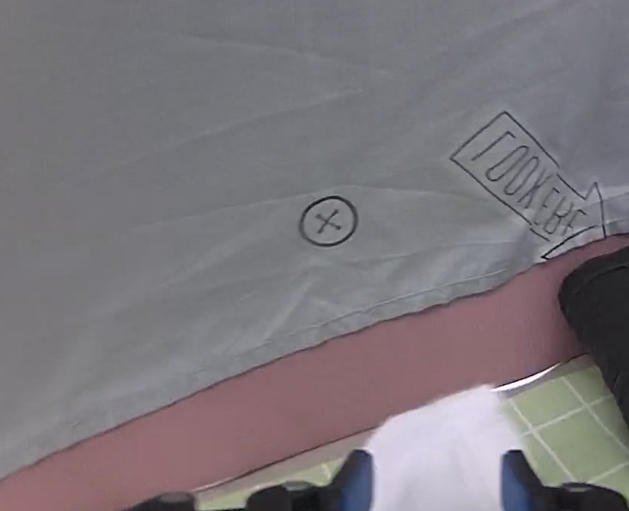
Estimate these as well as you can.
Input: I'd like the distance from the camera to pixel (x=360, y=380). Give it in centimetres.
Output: 30.7
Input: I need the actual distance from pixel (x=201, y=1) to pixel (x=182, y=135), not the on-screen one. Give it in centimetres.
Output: 5.9
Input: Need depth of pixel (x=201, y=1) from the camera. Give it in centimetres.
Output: 21.1
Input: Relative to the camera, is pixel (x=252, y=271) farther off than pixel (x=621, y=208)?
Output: No.
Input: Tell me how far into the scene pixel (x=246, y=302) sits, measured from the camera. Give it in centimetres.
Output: 28.6
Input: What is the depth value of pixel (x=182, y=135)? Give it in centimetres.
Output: 24.1
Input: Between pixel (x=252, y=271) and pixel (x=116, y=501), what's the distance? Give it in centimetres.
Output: 15.1
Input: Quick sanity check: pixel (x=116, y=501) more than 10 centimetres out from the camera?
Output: Yes.
